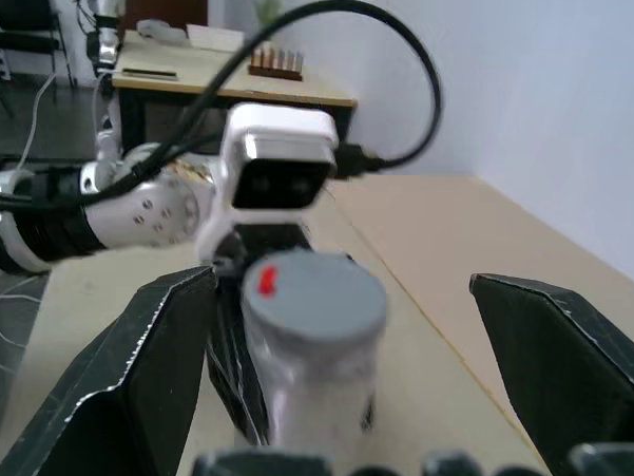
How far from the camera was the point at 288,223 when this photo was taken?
215 mm

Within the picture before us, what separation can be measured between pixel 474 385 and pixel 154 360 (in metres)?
0.39

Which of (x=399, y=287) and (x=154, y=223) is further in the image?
(x=399, y=287)

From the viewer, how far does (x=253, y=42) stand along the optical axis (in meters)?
0.19

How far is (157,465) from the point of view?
65mm

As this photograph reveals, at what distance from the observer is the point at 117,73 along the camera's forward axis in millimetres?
1206

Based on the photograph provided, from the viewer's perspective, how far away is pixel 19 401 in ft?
1.01

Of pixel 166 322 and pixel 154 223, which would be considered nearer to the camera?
pixel 166 322

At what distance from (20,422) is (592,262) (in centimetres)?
75.1

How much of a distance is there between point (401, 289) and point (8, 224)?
0.39m

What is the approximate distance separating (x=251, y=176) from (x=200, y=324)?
0.335ft

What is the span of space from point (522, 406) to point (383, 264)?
0.47m

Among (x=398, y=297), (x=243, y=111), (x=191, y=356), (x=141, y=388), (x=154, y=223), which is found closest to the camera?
(x=141, y=388)

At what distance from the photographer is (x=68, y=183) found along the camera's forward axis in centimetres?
26.5

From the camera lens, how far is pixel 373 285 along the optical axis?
0.495 ft

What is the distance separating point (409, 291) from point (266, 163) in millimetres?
365

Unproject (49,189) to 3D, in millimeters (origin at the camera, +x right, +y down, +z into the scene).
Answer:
(-169, -31, 261)

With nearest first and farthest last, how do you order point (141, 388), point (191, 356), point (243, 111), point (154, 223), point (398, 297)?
point (141, 388) → point (191, 356) → point (243, 111) → point (154, 223) → point (398, 297)

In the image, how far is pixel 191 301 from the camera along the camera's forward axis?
8.3cm

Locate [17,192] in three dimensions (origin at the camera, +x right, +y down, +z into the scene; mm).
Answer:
(-189, -29, 261)

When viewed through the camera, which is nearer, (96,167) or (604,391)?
(604,391)

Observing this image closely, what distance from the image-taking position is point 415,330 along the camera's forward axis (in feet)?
1.46

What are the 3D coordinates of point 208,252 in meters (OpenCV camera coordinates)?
(-0.057, 0.008, 0.221)
